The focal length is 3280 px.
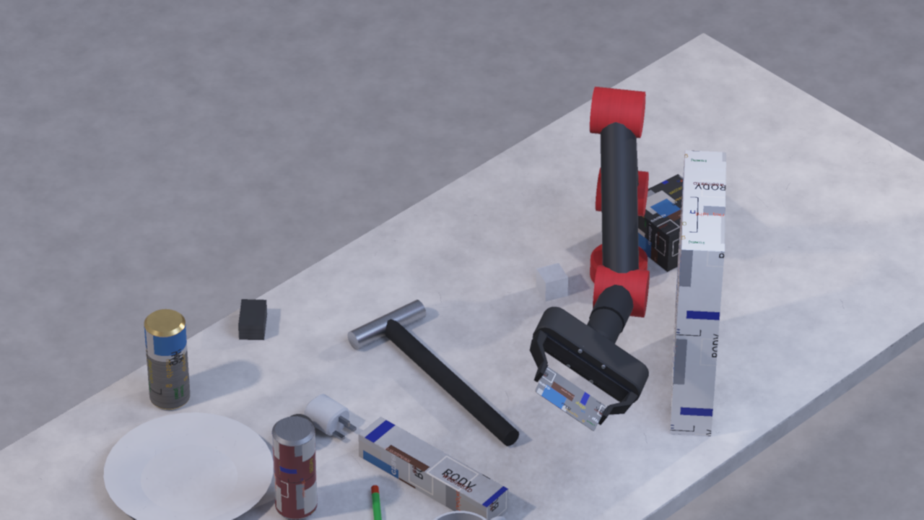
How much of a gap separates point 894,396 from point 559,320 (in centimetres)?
173.8

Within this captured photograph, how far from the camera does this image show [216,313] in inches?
226.08

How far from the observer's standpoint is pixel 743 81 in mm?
4799

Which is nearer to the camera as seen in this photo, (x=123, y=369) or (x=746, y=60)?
(x=746, y=60)

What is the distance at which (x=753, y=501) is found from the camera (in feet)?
17.675

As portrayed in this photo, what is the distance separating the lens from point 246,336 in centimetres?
435.3

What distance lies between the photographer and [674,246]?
4445mm

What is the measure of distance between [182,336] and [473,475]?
0.417 meters

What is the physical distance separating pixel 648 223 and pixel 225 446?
26.81 inches

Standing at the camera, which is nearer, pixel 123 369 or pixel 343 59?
pixel 123 369

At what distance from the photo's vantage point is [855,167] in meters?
4.646

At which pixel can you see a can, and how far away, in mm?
[167,359], 4189 mm

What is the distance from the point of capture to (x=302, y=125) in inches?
242.44

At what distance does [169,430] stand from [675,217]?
2.508 ft

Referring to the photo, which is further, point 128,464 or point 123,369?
point 123,369

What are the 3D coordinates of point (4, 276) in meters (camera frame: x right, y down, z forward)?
(-0.812, 0.029, 5.818)

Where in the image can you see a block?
[253,319]

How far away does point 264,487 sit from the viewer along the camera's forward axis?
4.115 metres

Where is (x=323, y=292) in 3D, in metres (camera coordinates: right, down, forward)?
(-0.188, 0.043, 4.432)
